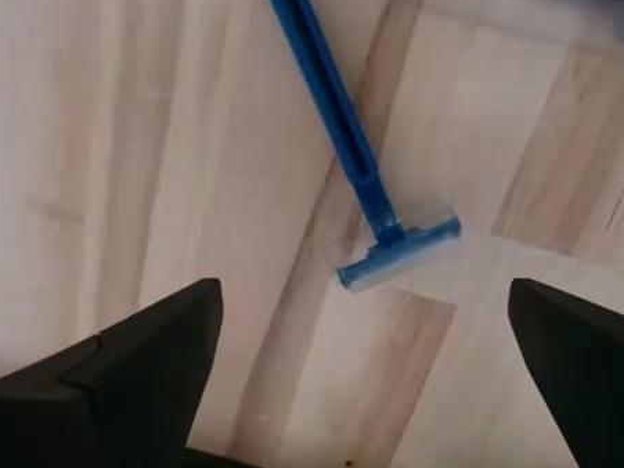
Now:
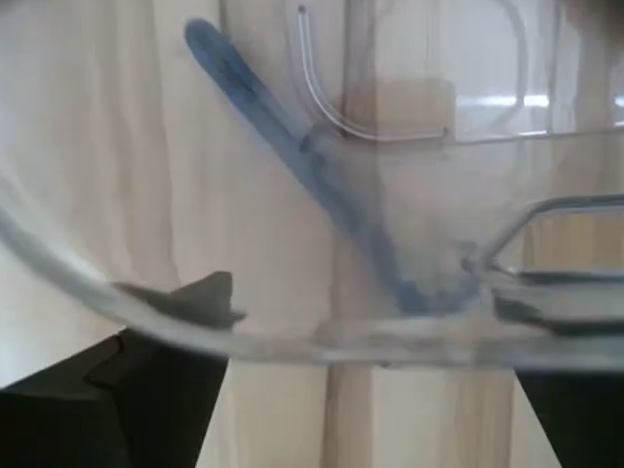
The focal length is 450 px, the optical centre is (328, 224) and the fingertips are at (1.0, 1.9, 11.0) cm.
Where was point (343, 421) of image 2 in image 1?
[288, 327]
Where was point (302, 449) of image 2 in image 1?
[247, 333]
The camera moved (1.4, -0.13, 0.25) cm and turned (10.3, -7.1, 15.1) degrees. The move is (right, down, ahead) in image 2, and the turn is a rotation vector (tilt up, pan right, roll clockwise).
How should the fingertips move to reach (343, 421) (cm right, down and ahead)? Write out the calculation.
Same point in image 1: (288, 327)
Lens distortion: small
With the camera's turn undone = (288, 327) rotated by (-10.3, 7.1, -15.1) degrees = (384, 416)
Shift in x = 384 − 343 = 41 px
Pixels from centre = 384 − 328 = 56 px
Depth = (focal length × move right − pixels from centre × move ahead) / shift = (450 × 1.4 − 56 × 0.25) / 41 = (630 − 14) / 41 = 616 / 41 = 15.0 cm
Right of the camera = (x − centre x) × depth / focal length = (343 − 328) × 15.0 / 450 = 0.5 cm
Down from the camera = (y − centre y) × depth / focal length = (421 − 224) × 15.0 / 450 = 6.6 cm
Offset = (right, down, depth) − fingertips = (0.5, 6.6, 15.0) − (1.0, 1.9, 11.0) = (-0.5, 4.7, 4.0) cm
Would the fingertips close on that exact spot? no
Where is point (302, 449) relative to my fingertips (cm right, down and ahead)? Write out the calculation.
Same point in image 1: (247, 333)
Lens distortion: small
With the camera's turn undone = (247, 333) rotated by (-10.3, 7.1, -15.1) degrees = (343, 432)
Shift in x = 343 − 302 = 41 px
Pixels from centre = 343 − 328 = 15 px
Depth = (focal length × move right − pixels from centre × move ahead) / shift = (450 × 1.4 − 15 × 0.25) / 41 = (630 − 3.75) / 41 = 626.25 / 41 = 15.3 cm
Right of the camera = (x − centre x) × depth / focal length = (302 − 328) × 15.3 / 450 = -0.9 cm
Down from the camera = (y − centre y) × depth / focal length = (449 − 224) × 15.3 / 450 = 7.7 cm
Offset = (right, down, depth) − fingertips = (-0.9, 7.7, 15.3) − (1.0, 1.9, 11.0) = (-1.9, 5.8, 4.3) cm
Would the fingertips close on that exact spot? no
